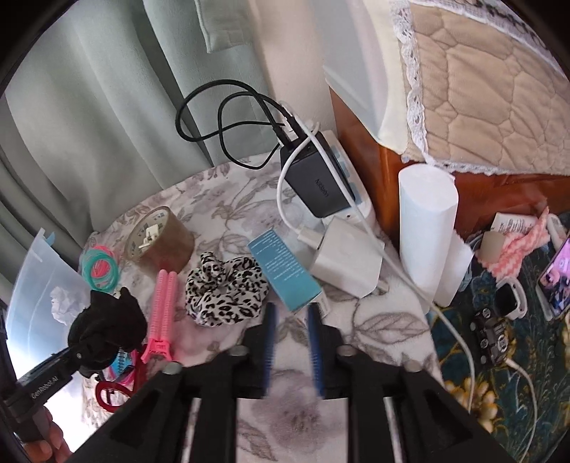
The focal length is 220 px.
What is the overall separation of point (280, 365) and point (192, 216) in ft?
0.813

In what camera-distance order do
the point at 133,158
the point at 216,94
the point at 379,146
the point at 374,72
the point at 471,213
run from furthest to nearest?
the point at 133,158
the point at 216,94
the point at 471,213
the point at 379,146
the point at 374,72

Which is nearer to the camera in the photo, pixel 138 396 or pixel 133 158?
pixel 138 396

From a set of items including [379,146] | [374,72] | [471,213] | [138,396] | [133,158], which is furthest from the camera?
[133,158]

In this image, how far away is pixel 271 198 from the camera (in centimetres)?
27.3

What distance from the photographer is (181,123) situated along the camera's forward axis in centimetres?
25.9

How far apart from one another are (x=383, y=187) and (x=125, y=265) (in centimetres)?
38.6

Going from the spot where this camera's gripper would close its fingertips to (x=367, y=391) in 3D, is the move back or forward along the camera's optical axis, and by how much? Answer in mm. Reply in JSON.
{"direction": "back", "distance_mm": 73}

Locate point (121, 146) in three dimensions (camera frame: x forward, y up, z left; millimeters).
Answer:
(272, 186, 298)

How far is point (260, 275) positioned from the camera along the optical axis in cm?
19.7

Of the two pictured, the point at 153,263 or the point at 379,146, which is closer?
the point at 379,146

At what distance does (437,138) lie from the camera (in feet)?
0.390

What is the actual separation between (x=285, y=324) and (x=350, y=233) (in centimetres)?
9.2

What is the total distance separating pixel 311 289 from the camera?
13.8 centimetres

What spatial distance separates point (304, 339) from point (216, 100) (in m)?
0.320

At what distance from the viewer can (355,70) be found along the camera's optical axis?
123mm

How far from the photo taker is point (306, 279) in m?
0.143

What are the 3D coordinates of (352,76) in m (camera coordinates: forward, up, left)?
(0.132, 0.143, -0.053)

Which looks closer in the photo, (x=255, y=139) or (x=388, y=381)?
(x=388, y=381)

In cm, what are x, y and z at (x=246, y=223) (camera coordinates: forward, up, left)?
(25.9, 3.2, 5.0)

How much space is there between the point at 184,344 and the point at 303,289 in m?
0.140

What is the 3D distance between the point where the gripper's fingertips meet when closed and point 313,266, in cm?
4.3

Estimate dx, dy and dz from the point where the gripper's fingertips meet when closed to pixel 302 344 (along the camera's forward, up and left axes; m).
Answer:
(0.033, -0.037, -0.010)

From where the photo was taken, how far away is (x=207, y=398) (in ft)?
0.176

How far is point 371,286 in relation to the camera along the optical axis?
6.04 inches

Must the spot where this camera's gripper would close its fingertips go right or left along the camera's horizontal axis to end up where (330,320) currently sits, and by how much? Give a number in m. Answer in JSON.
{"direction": "right", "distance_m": 0.032}

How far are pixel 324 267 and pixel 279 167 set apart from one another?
0.690ft
